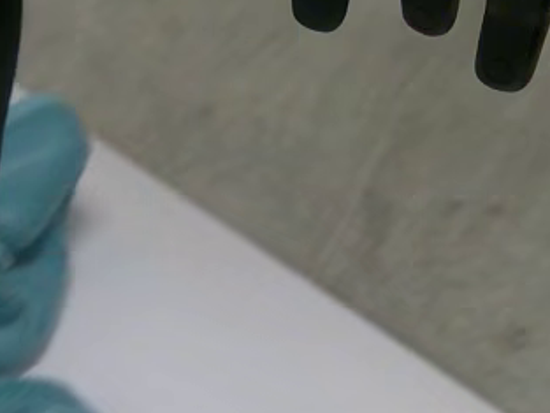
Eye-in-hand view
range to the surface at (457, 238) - 67 centimeters
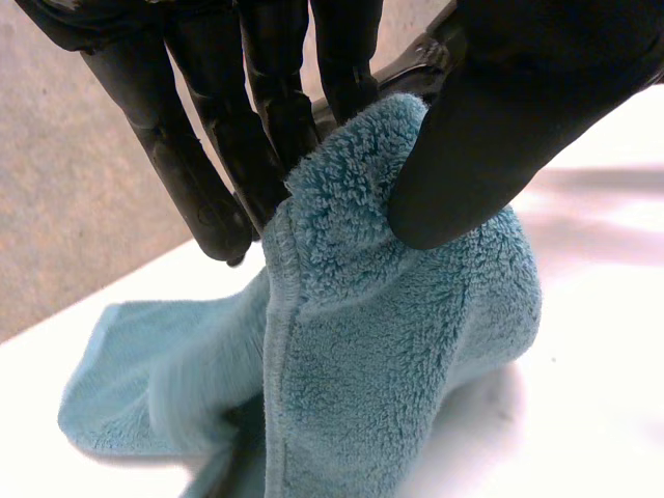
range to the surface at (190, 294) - 62 centimeters
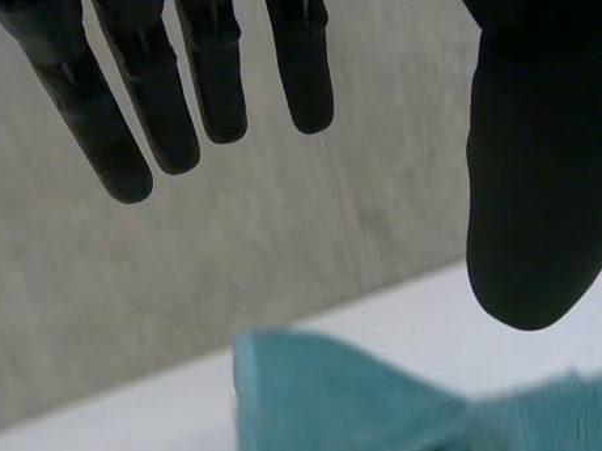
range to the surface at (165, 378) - 64 centimeters
